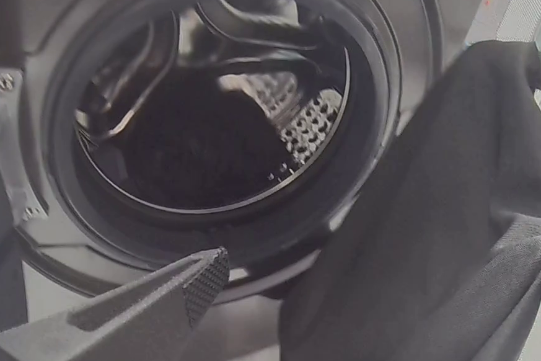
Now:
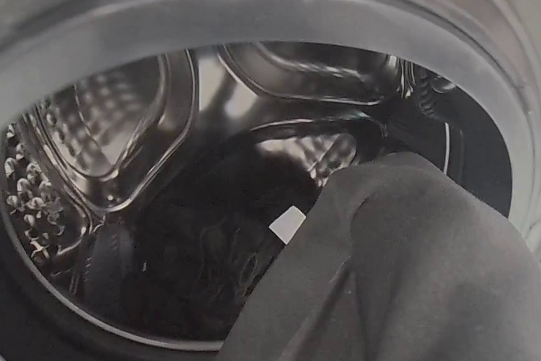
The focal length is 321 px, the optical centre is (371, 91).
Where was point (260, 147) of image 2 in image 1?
[220, 82]
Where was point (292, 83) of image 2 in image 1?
[248, 30]
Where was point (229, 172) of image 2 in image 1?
[200, 98]
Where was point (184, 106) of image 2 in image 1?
[166, 47]
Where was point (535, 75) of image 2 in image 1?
[377, 15]
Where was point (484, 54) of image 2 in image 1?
[340, 2]
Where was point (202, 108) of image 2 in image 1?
[180, 49]
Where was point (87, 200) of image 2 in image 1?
[84, 130]
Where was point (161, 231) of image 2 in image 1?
[151, 142]
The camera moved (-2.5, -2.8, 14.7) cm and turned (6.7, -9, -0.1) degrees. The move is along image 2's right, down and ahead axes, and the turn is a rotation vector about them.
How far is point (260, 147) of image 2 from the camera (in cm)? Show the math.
Same point in image 1: (220, 82)
Lens distortion: too large to triangulate
Estimated depth ≈ 38.7 cm
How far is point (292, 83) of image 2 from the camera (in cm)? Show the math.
Same point in image 1: (248, 30)
Lens distortion: too large to triangulate
Estimated depth ≈ 39.0 cm
